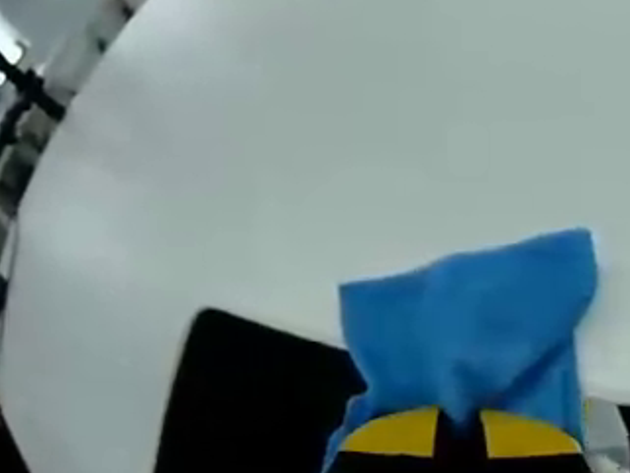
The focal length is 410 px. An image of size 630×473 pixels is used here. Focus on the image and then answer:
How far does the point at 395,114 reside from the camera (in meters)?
0.203

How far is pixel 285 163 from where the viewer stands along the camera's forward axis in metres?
0.231

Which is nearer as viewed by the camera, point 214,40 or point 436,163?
point 436,163

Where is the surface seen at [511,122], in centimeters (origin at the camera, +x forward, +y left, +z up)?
(16.4, -8.6, 5.2)

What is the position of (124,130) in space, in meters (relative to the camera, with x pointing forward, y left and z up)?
(0.404, 0.212, 0.107)

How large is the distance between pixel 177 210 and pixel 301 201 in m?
0.107

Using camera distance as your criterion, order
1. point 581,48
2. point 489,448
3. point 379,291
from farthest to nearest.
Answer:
point 581,48 > point 379,291 > point 489,448

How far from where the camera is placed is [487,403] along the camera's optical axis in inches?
3.88

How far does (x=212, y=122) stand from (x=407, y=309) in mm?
230

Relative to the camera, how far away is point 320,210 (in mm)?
202

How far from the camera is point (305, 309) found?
0.599ft

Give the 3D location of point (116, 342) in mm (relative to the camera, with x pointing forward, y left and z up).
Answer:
(257, 142, -71)

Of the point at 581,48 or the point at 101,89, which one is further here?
the point at 101,89

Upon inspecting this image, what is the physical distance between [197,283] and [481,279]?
0.548 feet

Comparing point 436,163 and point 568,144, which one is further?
point 436,163

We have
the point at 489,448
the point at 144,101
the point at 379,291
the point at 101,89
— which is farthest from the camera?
the point at 101,89

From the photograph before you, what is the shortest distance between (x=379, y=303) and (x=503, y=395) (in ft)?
0.164

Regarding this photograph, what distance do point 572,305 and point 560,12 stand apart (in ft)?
0.583

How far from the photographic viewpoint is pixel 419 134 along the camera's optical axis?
7.46 inches

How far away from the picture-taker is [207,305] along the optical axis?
0.219 metres

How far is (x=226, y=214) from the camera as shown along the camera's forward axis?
240 mm

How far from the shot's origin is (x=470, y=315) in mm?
107

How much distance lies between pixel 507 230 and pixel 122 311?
9.80 inches
